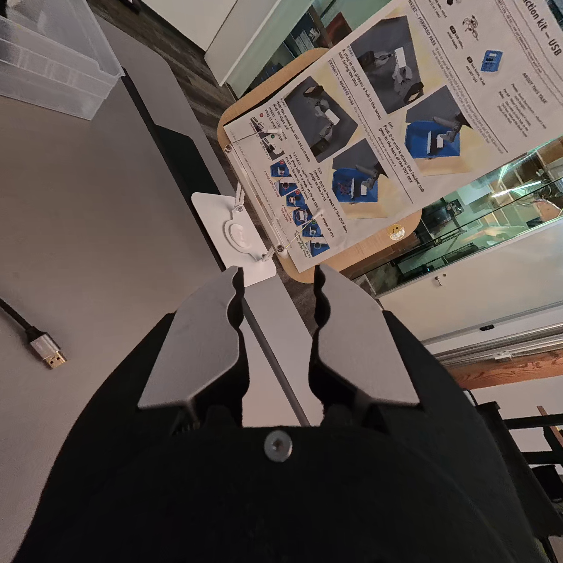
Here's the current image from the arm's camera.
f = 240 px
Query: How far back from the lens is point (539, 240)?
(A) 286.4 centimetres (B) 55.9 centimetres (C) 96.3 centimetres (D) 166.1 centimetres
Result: (A)
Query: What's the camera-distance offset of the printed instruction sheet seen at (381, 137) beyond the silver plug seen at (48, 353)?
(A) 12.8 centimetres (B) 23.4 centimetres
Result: (A)
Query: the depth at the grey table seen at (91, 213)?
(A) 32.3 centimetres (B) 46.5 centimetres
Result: (A)
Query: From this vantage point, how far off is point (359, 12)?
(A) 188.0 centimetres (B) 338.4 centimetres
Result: (B)
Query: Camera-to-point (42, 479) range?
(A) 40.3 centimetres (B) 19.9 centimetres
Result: (B)
